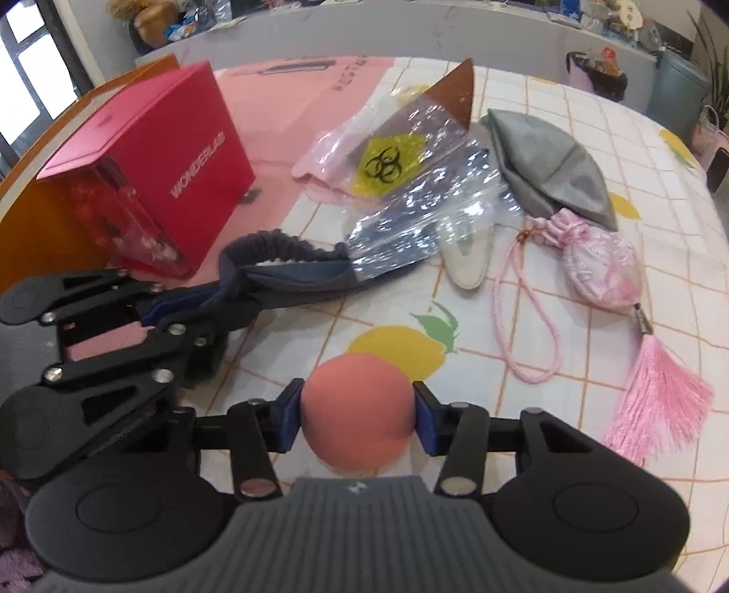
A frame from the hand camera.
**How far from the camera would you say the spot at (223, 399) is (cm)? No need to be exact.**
18 centimeters

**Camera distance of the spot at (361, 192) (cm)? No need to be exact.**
22 centimeters

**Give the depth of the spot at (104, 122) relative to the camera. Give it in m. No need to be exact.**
0.16 meters

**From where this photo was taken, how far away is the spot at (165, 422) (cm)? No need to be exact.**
8 centimeters

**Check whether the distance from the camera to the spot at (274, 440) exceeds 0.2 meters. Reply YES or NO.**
NO

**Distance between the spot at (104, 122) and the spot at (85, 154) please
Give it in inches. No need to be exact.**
2 inches

